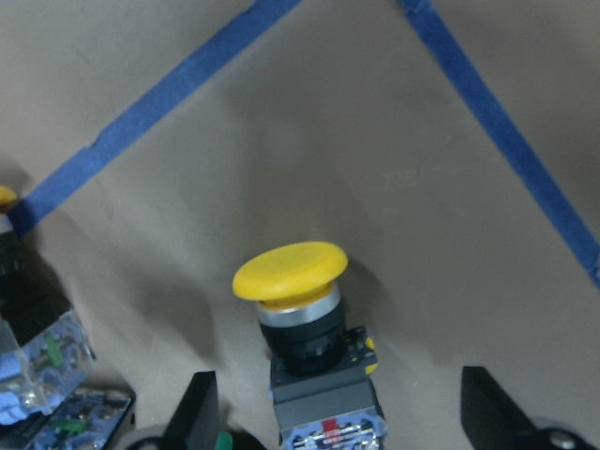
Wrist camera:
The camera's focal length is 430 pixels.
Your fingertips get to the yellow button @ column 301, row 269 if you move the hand 1.3 centimeters left, 4.6 centimeters up and 1.6 centimeters back.
